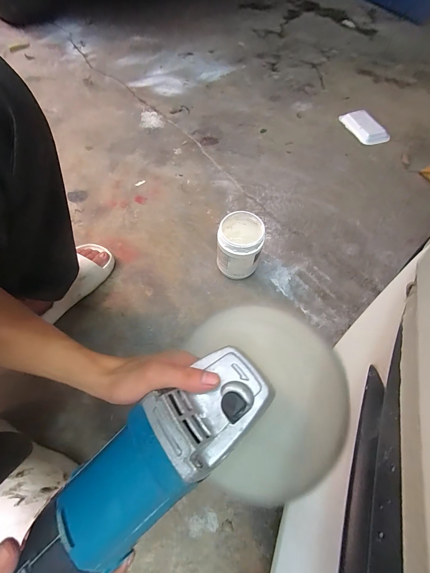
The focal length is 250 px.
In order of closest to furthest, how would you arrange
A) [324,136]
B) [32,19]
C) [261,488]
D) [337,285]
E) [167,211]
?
[261,488], [337,285], [167,211], [324,136], [32,19]

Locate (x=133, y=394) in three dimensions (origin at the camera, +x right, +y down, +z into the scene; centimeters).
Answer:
(-7.6, 10.0, 23.1)

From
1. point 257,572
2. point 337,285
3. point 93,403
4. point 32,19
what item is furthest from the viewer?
point 32,19

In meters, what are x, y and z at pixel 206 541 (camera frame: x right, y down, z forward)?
(-0.014, 0.404, 0.396)

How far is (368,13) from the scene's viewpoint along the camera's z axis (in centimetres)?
145.4

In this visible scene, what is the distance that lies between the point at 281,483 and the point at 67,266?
45.7 centimetres

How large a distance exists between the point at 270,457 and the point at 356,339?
0.17 m

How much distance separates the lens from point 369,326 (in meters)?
0.30

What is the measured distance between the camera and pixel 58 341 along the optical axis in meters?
0.26

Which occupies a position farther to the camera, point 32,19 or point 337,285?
point 32,19

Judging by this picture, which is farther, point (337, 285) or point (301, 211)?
point (301, 211)

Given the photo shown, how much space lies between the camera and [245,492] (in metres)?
0.28

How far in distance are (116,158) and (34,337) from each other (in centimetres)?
70.7

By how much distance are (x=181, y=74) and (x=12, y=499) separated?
1.30 m

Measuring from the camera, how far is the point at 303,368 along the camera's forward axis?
0.998ft

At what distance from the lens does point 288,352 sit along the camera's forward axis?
315mm

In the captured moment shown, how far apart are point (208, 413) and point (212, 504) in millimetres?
317

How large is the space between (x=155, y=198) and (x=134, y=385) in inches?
23.73

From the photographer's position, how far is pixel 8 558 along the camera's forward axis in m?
0.20

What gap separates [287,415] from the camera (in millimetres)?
295

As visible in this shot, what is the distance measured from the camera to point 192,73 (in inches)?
39.06

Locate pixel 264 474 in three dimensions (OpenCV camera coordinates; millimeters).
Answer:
(55, 208, 276)

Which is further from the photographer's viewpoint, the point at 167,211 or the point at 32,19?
the point at 32,19
